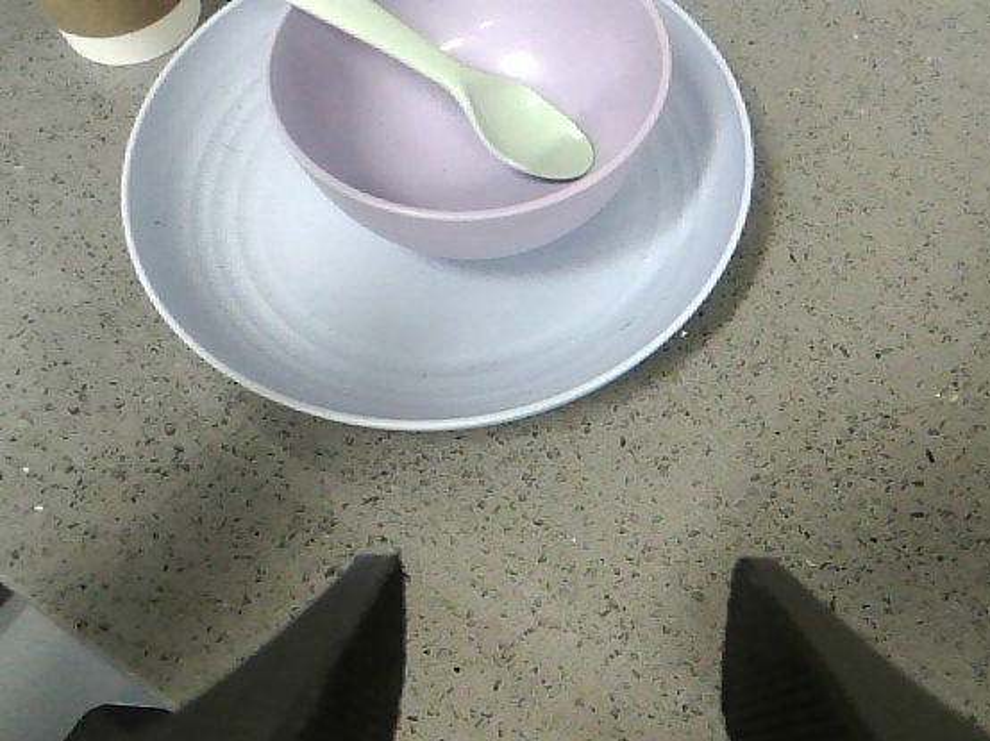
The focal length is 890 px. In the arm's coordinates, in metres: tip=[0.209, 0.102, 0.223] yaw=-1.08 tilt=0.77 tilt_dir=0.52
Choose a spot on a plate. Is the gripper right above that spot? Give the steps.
Plate: pixel (343, 325)
Spot straight below the gripper: (568, 705)
Gap right in the image ~ -0.078 m
Gap up in the image ~ 0.121 m
Image right, in the arm's axes = (cos(yaw), sin(yaw)) = (cos(-1.08), sin(-1.08)) = (0.471, -0.882)
Image up, in the arm's axes = (-sin(yaw), cos(yaw)) = (0.882, 0.471)
Move = gap right * image right + gap up * image up = -0.078 * (0.471, -0.882) + 0.121 * (0.882, 0.471) = (0.070, 0.126) m
Target = tip + move = (0.209, 0.102) + (0.070, 0.126) = (0.279, 0.228) m
Distance to move = sqrt(0.070**2 + 0.126**2) = 0.144 m
Lined up (within 0.02 m)? 0.144 >= 0.02, so no
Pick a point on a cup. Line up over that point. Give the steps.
Cup: pixel (109, 31)
Spot straight below the gripper: (568, 705)
Gap right in the image ~ -0.192 m
Gap up in the image ~ 0.262 m
Image right, in the arm's axes = (cos(yaw), sin(yaw)) = (cos(-1.08), sin(-1.08)) = (0.471, -0.882)
Image up, in the arm's axes = (-sin(yaw), cos(yaw)) = (0.882, 0.471)
Move = gap right * image right + gap up * image up = -0.192 * (0.471, -0.882) + 0.262 * (0.882, 0.471) = (0.141, 0.293) m
Target = tip + move = (0.209, 0.102) + (0.141, 0.293) = (0.350, 0.395) m
Distance to move = sqrt(0.141**2 + 0.293**2) = 0.325 m
Lined up to begin with (within 0.02 m)? 0.325 >= 0.02, so no
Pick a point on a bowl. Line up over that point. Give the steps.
Bowl: pixel (379, 138)
Spot straight below the gripper: (568, 705)
Gap right in the image ~ -0.073 m
Gap up in the image ~ 0.198 m
Image right, in the arm's axes = (cos(yaw), sin(yaw)) = (cos(-1.08), sin(-1.08)) = (0.471, -0.882)
Image up, in the arm's axes = (-sin(yaw), cos(yaw)) = (0.882, 0.471)
Move = gap right * image right + gap up * image up = -0.073 * (0.471, -0.882) + 0.198 * (0.882, 0.471) = (0.140, 0.158) m
Target = tip + move = (0.209, 0.102) + (0.140, 0.158) = (0.349, 0.260) m
Distance to move = sqrt(0.140**2 + 0.158**2) = 0.211 m
Lined up to begin with (within 0.02 m)? 0.211 >= 0.02, so no
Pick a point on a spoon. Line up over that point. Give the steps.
Spoon: pixel (519, 125)
Spot straight below the gripper: (568, 705)
Gap right in the image ~ -0.022 m
Gap up in the image ~ 0.208 m
Image right, in the arm's axes = (cos(yaw), sin(yaw)) = (cos(-1.08), sin(-1.08)) = (0.471, -0.882)
Image up, in the arm's axes = (-sin(yaw), cos(yaw)) = (0.882, 0.471)
Move = gap right * image right + gap up * image up = -0.022 * (0.471, -0.882) + 0.208 * (0.882, 0.471) = (0.173, 0.117) m
Target = tip + move = (0.209, 0.102) + (0.173, 0.117) = (0.382, 0.219) m
Distance to move = sqrt(0.173**2 + 0.117**2) = 0.209 m
Lined up to begin with (within 0.02 m)? 0.209 >= 0.02, so no
